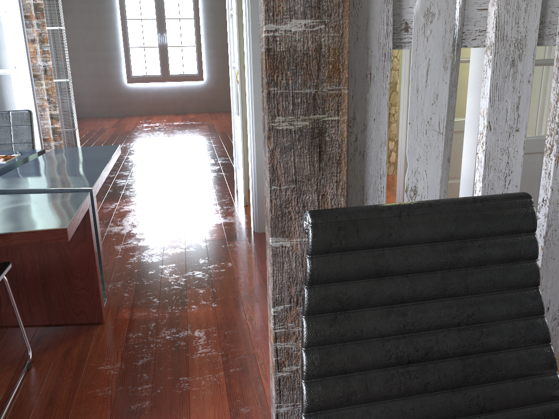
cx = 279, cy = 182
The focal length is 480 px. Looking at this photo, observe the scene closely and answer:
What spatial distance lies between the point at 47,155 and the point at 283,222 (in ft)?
8.29

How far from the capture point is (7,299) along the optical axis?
91.8 inches

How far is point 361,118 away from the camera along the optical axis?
110 centimetres

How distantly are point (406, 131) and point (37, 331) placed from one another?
2738mm

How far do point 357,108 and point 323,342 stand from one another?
53 centimetres

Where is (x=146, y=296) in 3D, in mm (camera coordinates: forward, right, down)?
(2639, -726, 623)

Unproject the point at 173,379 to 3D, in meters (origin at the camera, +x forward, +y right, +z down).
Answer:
(1.96, -0.43, 0.80)

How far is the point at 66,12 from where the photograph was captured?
9609 millimetres

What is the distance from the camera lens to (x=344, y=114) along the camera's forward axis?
1046mm

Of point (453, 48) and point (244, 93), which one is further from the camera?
point (244, 93)

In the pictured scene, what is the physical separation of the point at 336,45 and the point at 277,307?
607mm

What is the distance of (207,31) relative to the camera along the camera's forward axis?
10.2 m

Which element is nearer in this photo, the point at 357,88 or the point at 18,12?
the point at 357,88

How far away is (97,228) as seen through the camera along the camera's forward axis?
2.39 metres

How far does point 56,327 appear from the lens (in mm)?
2356

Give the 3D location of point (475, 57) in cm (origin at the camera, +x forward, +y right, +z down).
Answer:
(272, 111, -70)

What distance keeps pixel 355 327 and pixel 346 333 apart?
19 millimetres

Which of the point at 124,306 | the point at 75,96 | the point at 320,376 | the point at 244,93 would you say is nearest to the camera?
the point at 320,376

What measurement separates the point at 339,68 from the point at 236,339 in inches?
62.2

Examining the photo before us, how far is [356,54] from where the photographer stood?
106cm

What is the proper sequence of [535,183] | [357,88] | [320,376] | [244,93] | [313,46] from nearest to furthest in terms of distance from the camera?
[320,376] → [313,46] → [357,88] → [535,183] → [244,93]

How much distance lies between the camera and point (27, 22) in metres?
3.72

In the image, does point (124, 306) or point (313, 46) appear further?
point (124, 306)
